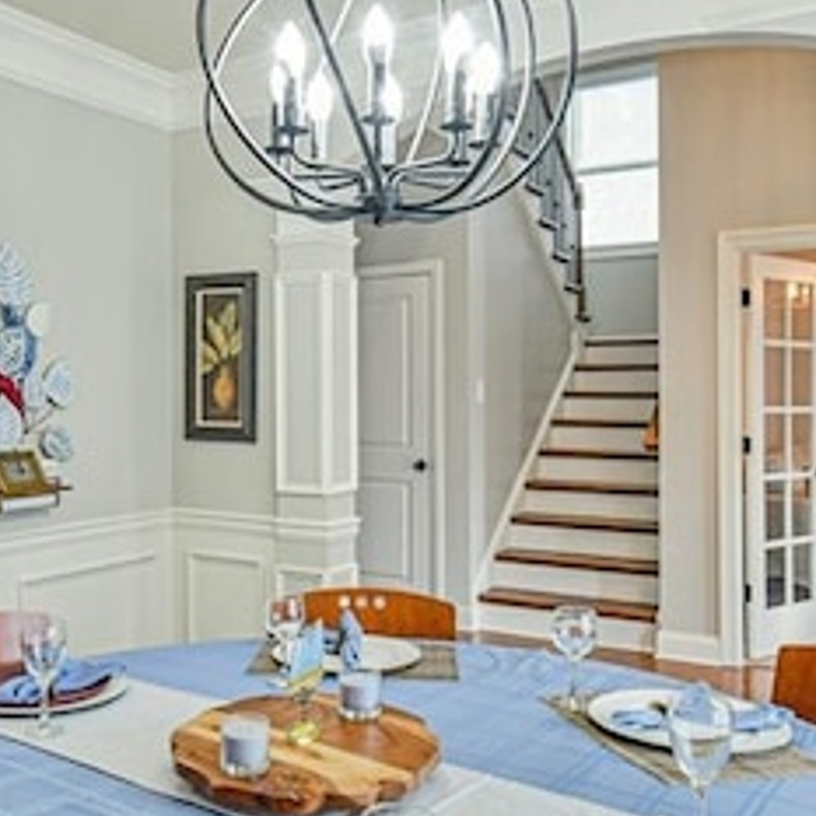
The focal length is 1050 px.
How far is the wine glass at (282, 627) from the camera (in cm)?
208.5
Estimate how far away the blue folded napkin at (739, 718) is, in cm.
177.1
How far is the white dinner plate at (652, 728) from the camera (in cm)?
175.4
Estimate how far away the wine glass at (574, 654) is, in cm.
195.1
